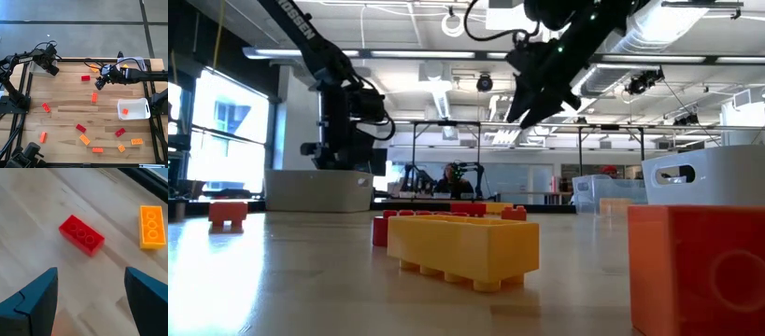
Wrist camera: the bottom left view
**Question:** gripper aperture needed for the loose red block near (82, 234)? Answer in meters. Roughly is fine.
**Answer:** The loose red block near (82, 234) is approximately 0.03 m in width.

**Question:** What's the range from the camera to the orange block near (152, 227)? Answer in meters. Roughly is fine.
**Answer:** The z-distance from the camera to the orange block near (152, 227) is 0.28 m.

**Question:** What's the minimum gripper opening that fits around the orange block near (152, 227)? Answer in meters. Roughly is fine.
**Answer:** To grasp the orange block near (152, 227), the gripper must open about 0.04 m.

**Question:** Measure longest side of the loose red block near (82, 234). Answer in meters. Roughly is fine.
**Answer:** The true length of the loose red block near (82, 234), not its pixel size, is 0.07 m.

